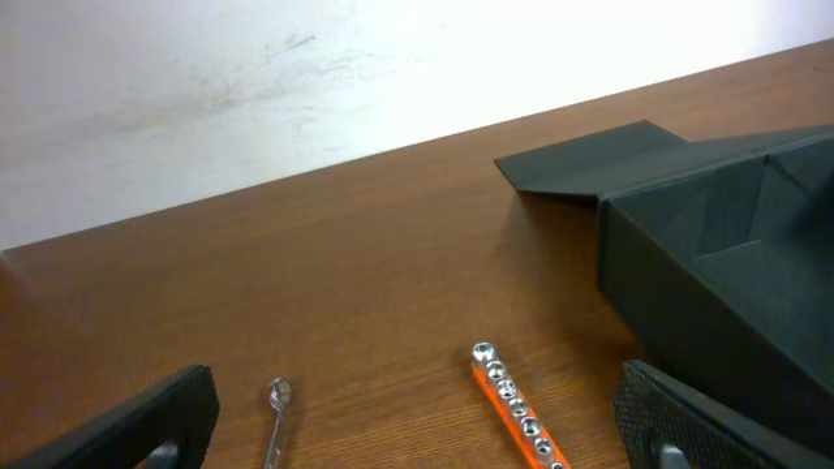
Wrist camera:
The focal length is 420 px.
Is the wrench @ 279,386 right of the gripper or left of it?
Left.

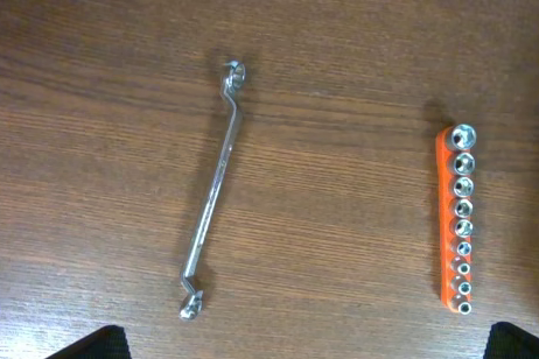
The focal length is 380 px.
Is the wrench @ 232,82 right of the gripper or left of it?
Left.

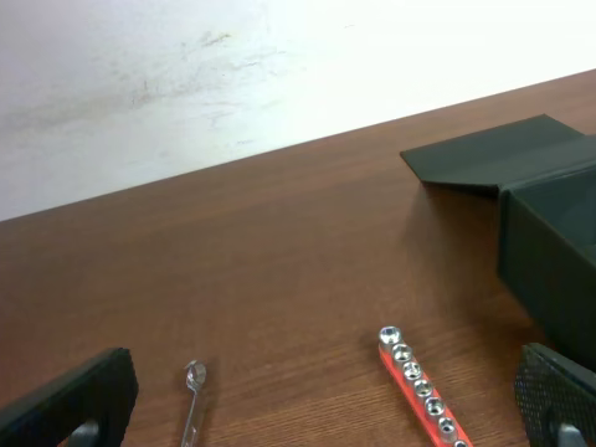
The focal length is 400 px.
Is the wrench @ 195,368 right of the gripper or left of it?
Left.

